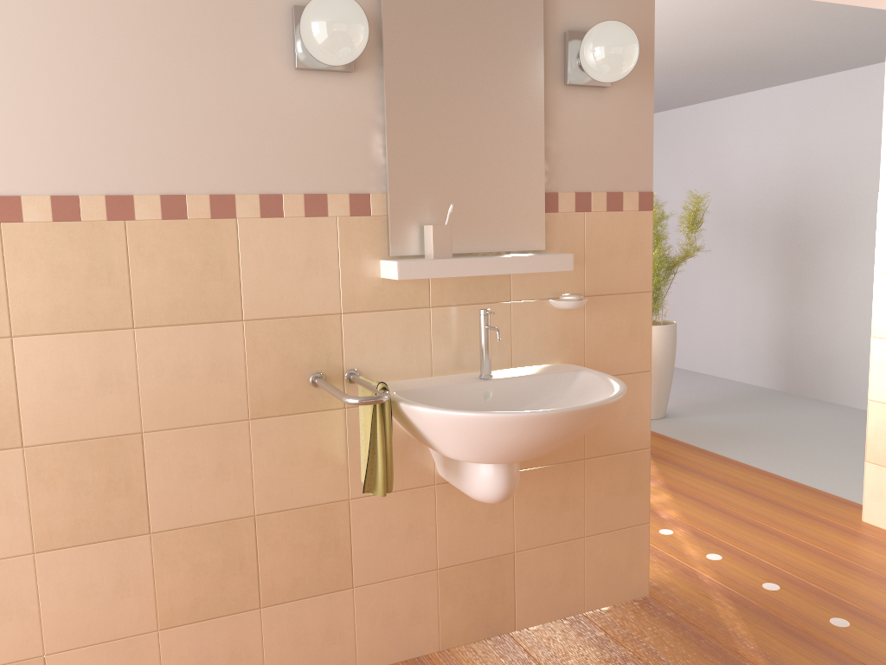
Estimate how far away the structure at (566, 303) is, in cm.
237.3
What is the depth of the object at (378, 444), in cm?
202.2
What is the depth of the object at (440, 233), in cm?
213.5
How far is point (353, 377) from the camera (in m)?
1.966
